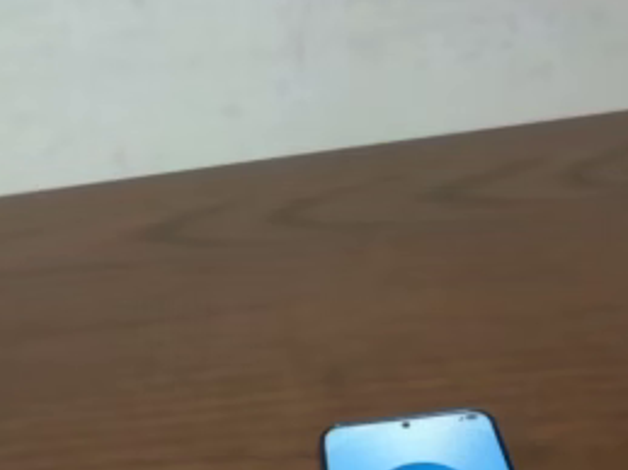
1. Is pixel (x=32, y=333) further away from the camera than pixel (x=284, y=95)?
No
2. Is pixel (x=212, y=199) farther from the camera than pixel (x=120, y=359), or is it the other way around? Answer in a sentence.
I think pixel (x=212, y=199).
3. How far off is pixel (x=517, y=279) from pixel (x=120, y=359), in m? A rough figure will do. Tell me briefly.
Around 0.22 m, point to point.
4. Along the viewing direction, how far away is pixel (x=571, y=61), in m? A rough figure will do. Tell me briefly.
Maybe 0.62 m.
